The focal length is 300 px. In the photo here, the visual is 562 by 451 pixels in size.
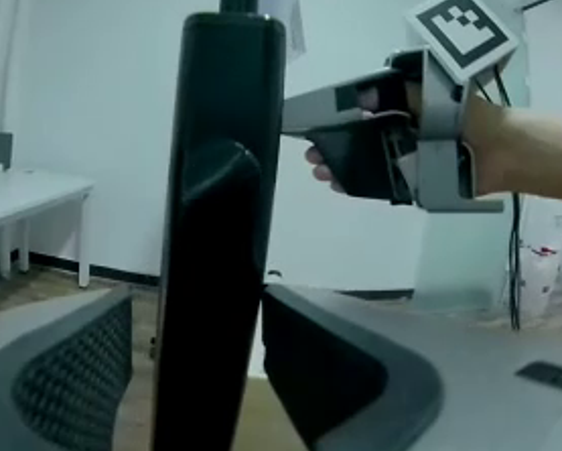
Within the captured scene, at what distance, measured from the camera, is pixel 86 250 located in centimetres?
188.7

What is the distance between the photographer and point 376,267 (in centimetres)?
235.8

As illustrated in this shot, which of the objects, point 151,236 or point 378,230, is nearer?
point 151,236

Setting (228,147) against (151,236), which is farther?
(151,236)

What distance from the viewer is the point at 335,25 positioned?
1.79 metres

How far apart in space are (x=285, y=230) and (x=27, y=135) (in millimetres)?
1910

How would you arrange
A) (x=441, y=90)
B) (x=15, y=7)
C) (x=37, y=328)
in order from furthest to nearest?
(x=15, y=7)
(x=441, y=90)
(x=37, y=328)

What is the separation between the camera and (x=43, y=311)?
7.7 centimetres

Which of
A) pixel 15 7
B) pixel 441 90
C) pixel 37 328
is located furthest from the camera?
pixel 15 7

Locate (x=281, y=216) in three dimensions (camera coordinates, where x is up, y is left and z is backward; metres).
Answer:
(0.059, -0.001, -2.095)

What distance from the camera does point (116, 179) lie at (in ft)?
5.91

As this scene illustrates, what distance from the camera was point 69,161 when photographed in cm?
168.7

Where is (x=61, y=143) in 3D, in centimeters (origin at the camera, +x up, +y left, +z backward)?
(48.2, 143.7, -163.4)

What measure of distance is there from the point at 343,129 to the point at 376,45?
209.7 centimetres

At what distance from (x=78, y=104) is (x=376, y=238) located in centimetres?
226.8

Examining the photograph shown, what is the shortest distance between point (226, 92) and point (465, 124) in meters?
0.18

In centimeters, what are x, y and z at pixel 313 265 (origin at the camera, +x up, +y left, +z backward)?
(-27.6, -22.6, -225.0)

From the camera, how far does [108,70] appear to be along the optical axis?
61.47 inches

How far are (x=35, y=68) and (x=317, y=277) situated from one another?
247.4 cm

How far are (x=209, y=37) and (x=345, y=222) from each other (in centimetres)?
218.2

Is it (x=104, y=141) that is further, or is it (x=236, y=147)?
(x=104, y=141)

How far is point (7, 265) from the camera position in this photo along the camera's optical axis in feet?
5.38

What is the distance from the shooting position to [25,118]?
4.960 feet
